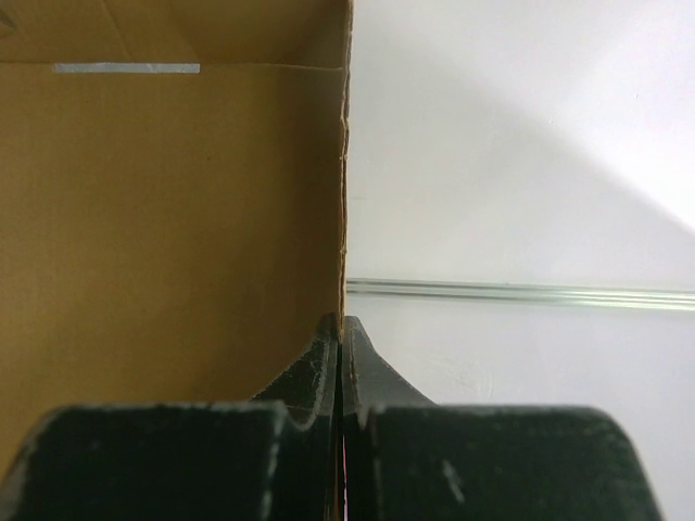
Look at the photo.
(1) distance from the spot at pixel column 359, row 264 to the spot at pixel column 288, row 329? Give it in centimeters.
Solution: about 74.1 centimeters
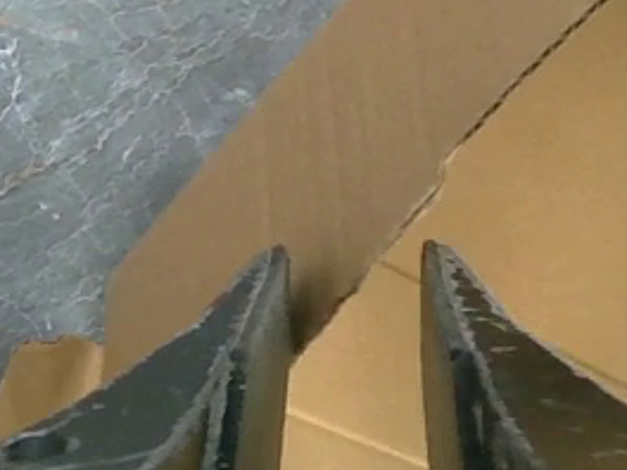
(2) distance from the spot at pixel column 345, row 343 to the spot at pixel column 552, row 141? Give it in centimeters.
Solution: about 8.3 centimeters
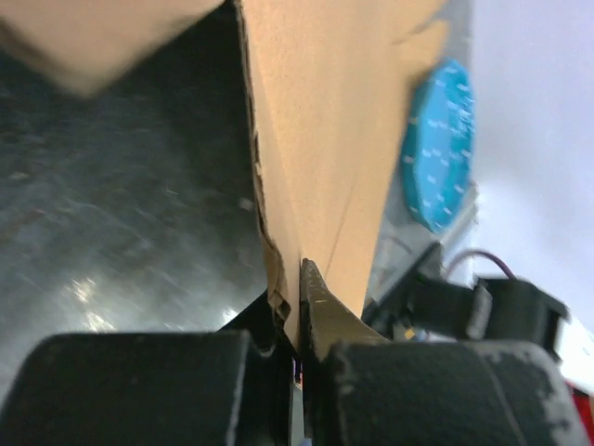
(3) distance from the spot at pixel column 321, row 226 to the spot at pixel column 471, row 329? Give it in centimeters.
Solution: about 20.1 centimeters
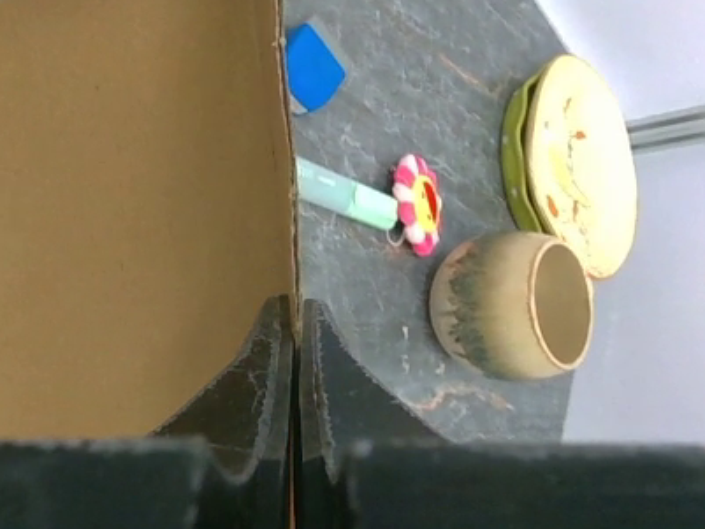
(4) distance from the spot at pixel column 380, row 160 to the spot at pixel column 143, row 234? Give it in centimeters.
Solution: about 31.6 centimeters
